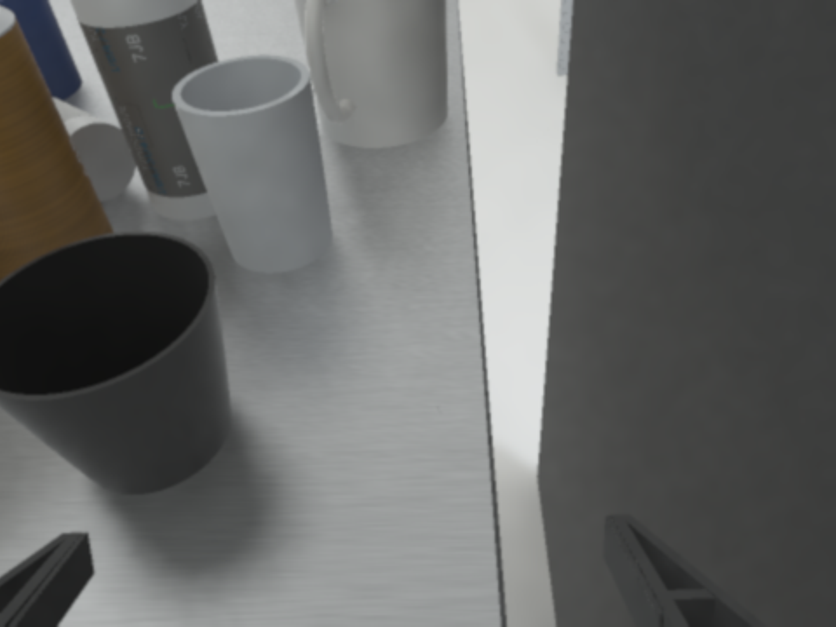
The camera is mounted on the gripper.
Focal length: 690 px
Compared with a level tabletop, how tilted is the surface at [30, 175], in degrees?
90°
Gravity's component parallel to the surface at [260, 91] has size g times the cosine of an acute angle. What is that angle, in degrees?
2°
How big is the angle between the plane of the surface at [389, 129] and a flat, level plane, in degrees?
88°
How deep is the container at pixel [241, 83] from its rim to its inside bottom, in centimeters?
8cm
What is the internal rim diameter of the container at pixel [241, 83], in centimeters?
5cm
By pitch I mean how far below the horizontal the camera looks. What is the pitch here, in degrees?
43°
